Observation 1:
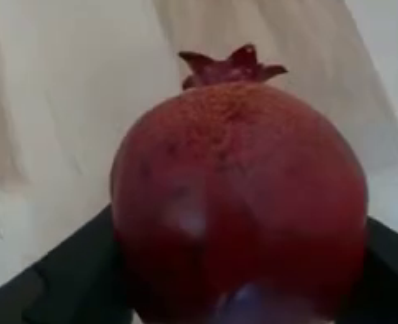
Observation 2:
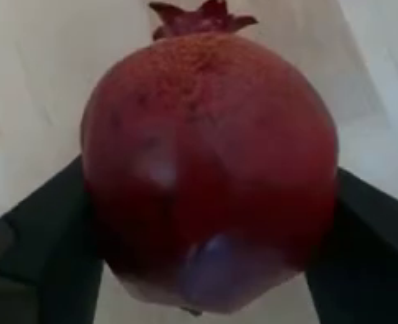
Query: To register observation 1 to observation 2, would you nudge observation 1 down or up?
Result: Up
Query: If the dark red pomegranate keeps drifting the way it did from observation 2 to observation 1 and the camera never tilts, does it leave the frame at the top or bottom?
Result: Bottom
